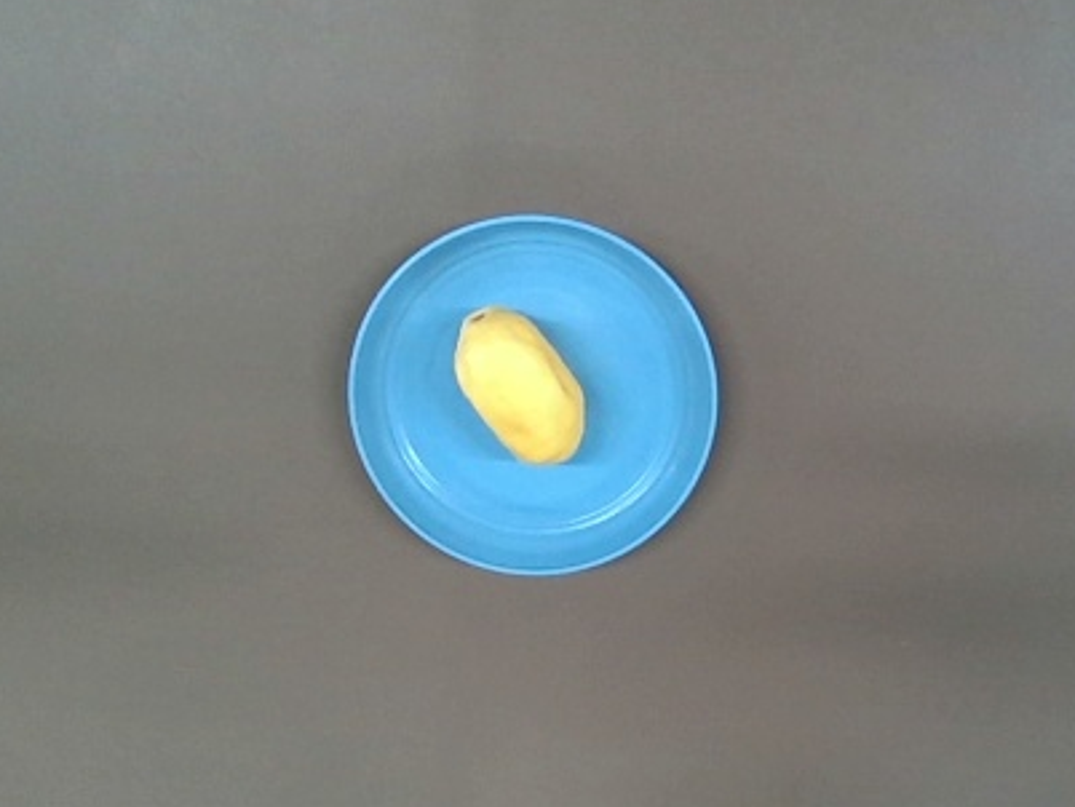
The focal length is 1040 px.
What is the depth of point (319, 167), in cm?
54.6
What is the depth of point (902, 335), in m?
0.564
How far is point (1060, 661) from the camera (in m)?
0.605
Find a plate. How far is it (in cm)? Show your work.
Pixel: (619, 321)
Edges: (348, 394), (718, 394)
Size in the image = 718 - 348 = 370 px
Real size ≈ 20.0 cm
Distance = focal length · real size / size in the image = 1040 · 20.0 / 370 = 56.2 cm
